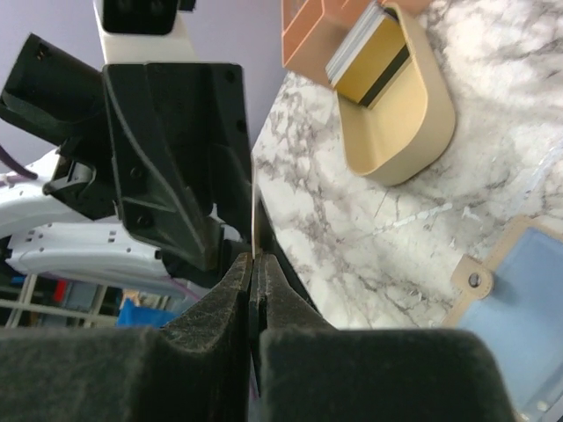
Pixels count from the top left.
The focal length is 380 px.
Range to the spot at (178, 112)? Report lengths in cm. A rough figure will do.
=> 23
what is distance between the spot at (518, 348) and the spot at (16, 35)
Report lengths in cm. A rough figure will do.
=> 74
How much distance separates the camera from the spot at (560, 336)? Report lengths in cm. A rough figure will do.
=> 21
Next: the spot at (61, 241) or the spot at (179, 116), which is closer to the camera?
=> spot at (179, 116)
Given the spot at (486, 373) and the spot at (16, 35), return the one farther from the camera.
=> spot at (16, 35)
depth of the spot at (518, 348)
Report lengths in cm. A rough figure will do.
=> 23
